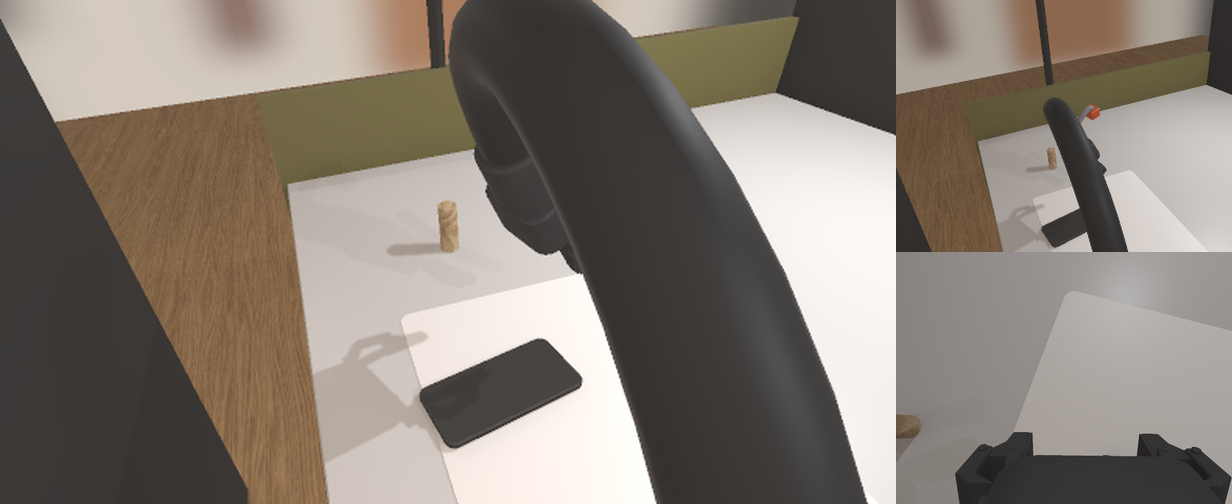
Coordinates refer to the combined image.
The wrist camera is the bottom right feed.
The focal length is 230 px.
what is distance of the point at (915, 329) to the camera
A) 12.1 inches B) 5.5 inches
A) 12.1 inches
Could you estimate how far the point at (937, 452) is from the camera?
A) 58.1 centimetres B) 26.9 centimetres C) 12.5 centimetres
B) 26.9 centimetres
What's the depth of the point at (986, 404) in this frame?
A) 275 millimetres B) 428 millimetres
A) 275 millimetres
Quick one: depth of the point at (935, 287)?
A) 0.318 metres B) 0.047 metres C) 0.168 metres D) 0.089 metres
A) 0.318 metres
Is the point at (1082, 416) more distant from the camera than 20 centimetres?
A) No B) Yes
B) Yes
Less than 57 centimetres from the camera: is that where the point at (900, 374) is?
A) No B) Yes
B) Yes
